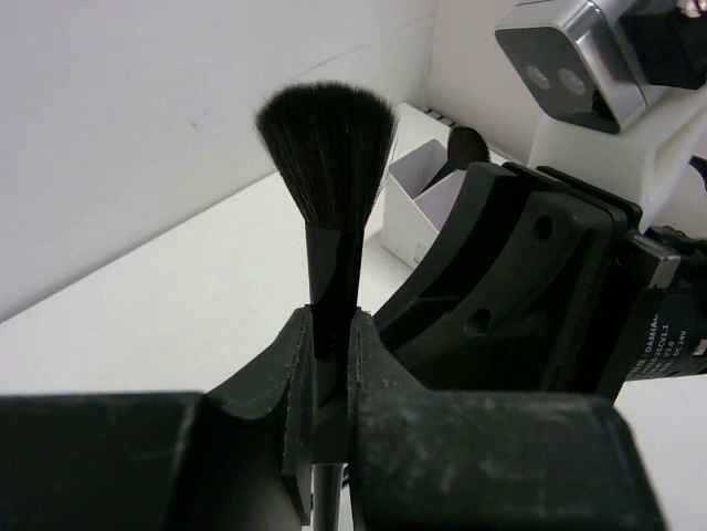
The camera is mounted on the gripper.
1. Pixel column 101, row 496 — depth?
3.0 cm.
2. I'd like the distance from the camera to pixel column 582, row 181.
14.8 cm.
3. pixel column 105, row 50 or pixel column 175, row 261 nearer to camera
Pixel column 105, row 50.
4. From where this photo was taken, how far away is pixel column 222, row 347?
50.7 cm.
